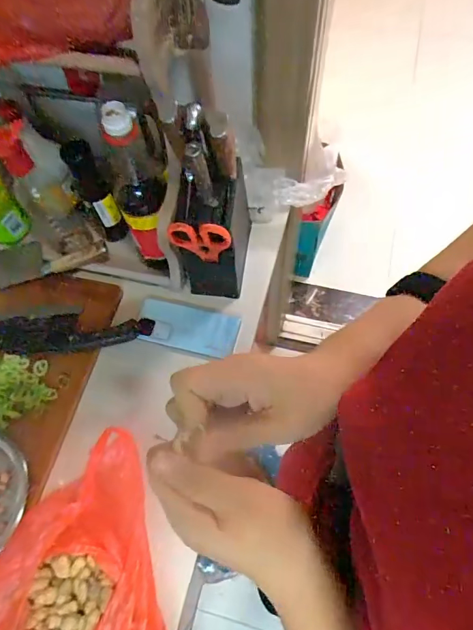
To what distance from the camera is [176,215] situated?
22.23 inches

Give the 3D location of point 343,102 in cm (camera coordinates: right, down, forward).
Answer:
(33.0, -65.7, 129.4)

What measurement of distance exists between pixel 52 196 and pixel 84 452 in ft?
1.31

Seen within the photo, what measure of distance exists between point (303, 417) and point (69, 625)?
402 mm

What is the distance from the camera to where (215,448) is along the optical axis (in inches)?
9.68

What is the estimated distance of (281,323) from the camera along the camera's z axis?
148.8 centimetres

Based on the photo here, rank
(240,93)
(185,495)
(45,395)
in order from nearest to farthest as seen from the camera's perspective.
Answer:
(185,495) → (45,395) → (240,93)

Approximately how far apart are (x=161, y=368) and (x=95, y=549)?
247mm

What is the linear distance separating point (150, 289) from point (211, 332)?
13.1 centimetres

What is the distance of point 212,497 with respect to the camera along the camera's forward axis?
0.24 metres

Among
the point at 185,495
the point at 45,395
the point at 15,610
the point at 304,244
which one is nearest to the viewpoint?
the point at 185,495

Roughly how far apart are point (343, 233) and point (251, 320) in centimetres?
158.8

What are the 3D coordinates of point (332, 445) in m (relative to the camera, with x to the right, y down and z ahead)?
(0.062, 0.084, 0.261)

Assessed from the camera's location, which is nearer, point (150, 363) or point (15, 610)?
point (15, 610)

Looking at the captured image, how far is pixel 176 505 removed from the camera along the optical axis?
23.6cm

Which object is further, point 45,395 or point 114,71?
point 45,395

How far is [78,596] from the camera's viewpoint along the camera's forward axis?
46.1cm

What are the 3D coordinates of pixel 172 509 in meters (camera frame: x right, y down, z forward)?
(-0.037, 0.113, 0.236)

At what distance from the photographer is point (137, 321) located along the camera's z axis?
65.9cm

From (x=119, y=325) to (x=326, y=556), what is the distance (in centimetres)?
49.9

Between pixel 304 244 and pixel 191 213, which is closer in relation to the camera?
pixel 191 213

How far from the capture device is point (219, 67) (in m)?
0.62

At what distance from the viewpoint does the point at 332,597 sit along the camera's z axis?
0.22 metres
